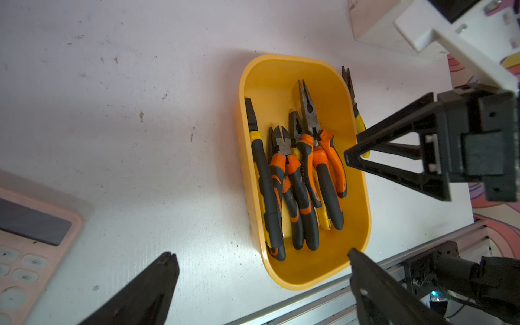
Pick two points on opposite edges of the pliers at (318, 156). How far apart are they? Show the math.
True size ≈ 18.6 cm
Endpoints: (299, 89), (340, 229)
Size in the image = √((340 - 299)² + (229 - 89)²) = 146 px
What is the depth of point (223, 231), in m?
0.226
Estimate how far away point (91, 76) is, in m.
0.189
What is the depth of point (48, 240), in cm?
15.4
